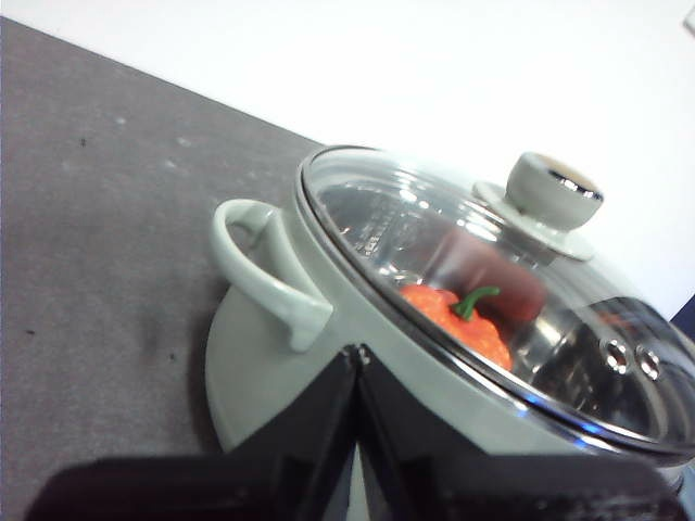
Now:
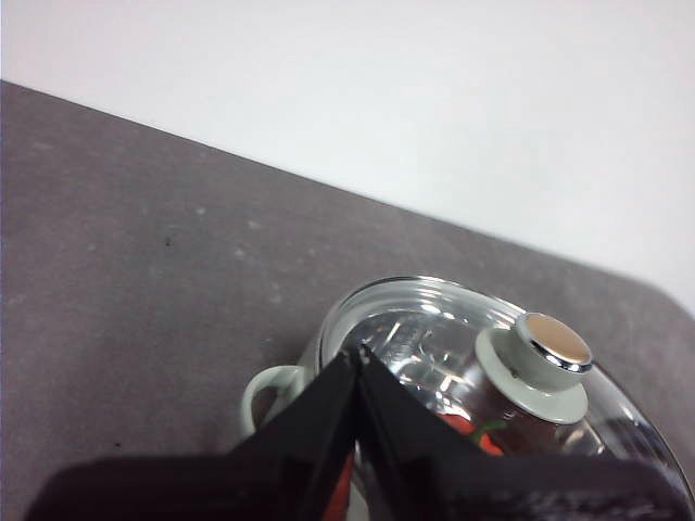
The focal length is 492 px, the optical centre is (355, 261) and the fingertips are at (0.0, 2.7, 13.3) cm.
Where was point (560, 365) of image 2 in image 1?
[576, 190]
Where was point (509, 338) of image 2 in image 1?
[513, 179]
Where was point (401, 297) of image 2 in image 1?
[370, 176]
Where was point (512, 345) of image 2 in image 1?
[519, 184]
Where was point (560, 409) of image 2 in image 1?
[570, 246]
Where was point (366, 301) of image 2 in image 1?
[333, 171]
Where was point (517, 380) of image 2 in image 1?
[526, 217]
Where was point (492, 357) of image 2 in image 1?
[495, 201]
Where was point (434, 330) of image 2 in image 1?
[408, 220]
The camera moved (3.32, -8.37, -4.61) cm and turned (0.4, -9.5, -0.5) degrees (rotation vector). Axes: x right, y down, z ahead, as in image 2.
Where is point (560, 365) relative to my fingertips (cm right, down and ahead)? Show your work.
Match in image 1: (576, 190)
Lens distortion: small
Corrected for the turn = (576, 190) rotated by (-0.4, 9.5, 0.5) degrees = (683, 189)
Shift in y = 189 - 365 = -176 px
Pixels from centre = 189 - 261 = -72 px
Depth = (focal length · move down - pixels from centre · move ahead) / shift = (492 · (-8.37) - (-72) · (-4.61)) / (-176) = (-4118.04 - 331.92) / (-176) = -4449.96 / (-176) = 25.3 cm
Right of the camera = (x - centre x) · depth / focal length = (560 - 355) · 25.3 / 492 = 10.5 cm
Down from the camera = (y - centre y) · depth / focal length = (365 - 261) · 25.3 / 492 = 5.3 cm
From the fingertips = (right, down, depth) - fingertips = (10.5, 5.3, 25.3) - (0.0, 2.7, 13.3) = (10.5, 2.6, 12.0) cm
If I closed now, would that point be between the fingertips? no
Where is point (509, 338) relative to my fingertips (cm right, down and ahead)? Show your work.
Match in image 1: (513, 179)
Lens distortion: small
Corrected for the turn = (513, 179) rotated by (-0.4, 9.5, 0.5) degrees = (609, 179)
Shift in y = 179 - 338 = -159 px
Pixels from centre = 179 - 261 = -82 px
Depth = (focal length · move down - pixels from centre · move ahead) / shift = (492 · (-8.37) - (-82) · (-4.61)) / (-159) = (-4118.04 - 378.02) / (-159) = -4496.06 / (-159) = 28.3 cm
Right of the camera = (x - centre x) · depth / focal length = (509 - 355) · 28.3 / 492 = 8.9 cm
Down from the camera = (y - centre y) · depth / focal length = (338 - 261) · 28.3 / 492 = 4.4 cm
From the fingertips = (right, down, depth) - fingertips = (8.9, 4.4, 28.3) - (0.0, 2.7, 13.3) = (8.9, 1.7, 15.0) cm
If I closed now, would that point be between the fingertips? no
